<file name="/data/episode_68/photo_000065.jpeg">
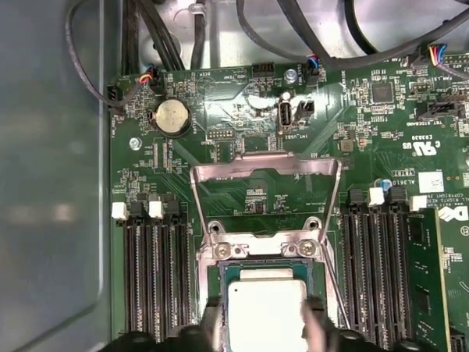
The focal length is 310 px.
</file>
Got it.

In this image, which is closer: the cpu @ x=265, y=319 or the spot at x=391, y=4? The cpu @ x=265, y=319.
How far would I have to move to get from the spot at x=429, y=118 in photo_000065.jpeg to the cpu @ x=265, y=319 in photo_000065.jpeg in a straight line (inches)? Roughly 6 inches.
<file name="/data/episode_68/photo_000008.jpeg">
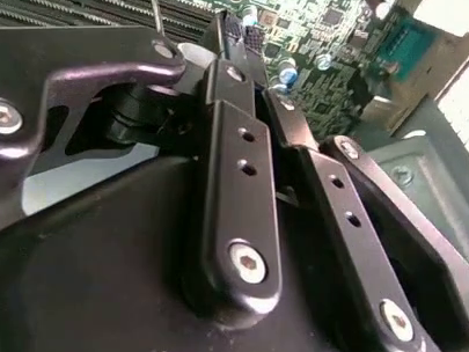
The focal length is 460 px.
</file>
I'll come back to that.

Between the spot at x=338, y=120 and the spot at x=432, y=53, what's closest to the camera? The spot at x=432, y=53.
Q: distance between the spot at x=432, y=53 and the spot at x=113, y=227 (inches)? Roughly 7 inches.
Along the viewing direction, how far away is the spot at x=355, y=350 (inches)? Roughly 3 inches.
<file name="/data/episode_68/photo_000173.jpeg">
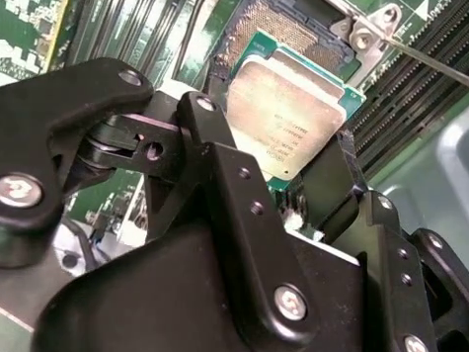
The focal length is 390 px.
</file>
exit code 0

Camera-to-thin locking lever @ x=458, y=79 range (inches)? Roughly 5 inches.
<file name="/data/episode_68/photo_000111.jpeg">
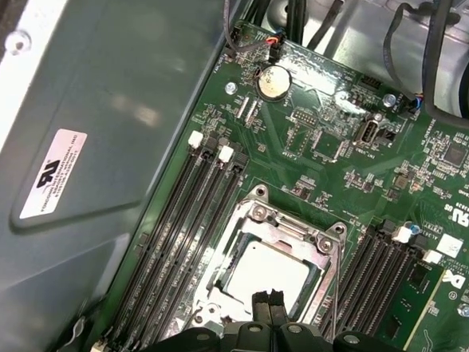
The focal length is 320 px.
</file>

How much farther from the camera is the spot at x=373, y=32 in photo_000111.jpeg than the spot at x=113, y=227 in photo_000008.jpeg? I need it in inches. 6 inches.
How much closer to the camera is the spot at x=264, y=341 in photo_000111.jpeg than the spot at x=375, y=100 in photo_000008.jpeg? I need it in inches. 4 inches.
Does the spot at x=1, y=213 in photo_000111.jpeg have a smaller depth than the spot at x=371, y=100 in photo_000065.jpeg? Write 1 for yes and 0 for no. 1
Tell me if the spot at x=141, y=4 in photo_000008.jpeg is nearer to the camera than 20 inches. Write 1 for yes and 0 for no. 1
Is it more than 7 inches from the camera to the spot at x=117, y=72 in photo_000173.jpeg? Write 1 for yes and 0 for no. 0
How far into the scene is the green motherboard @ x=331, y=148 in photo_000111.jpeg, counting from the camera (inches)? Roughly 8 inches.
